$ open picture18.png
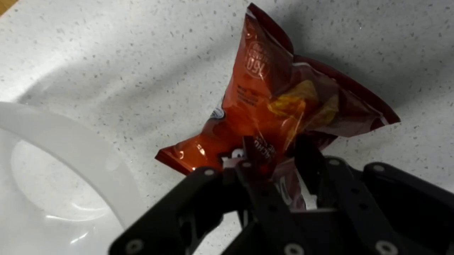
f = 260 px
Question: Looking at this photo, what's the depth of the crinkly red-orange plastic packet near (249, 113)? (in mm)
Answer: about 172 mm

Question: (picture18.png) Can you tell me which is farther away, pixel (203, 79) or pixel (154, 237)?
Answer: pixel (203, 79)

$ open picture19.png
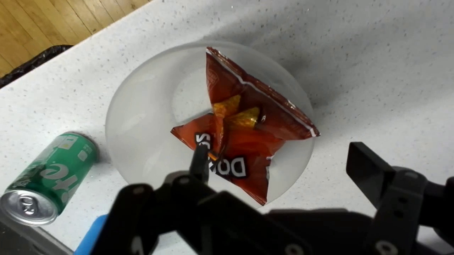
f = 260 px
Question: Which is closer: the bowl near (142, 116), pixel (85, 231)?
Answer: the bowl near (142, 116)

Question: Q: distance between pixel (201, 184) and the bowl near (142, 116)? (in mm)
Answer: about 207 mm

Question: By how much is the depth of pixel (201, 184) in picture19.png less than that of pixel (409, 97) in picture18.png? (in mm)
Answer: 103 mm

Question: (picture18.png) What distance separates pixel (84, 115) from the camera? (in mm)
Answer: about 226 mm

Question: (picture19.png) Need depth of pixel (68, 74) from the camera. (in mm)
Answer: about 302 mm

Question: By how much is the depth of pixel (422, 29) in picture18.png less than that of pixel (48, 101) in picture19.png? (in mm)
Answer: 127 mm

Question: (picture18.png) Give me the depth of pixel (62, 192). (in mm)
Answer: about 259 mm

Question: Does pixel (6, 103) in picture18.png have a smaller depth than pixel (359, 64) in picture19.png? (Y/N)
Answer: Y

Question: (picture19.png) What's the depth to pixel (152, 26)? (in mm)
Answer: about 278 mm

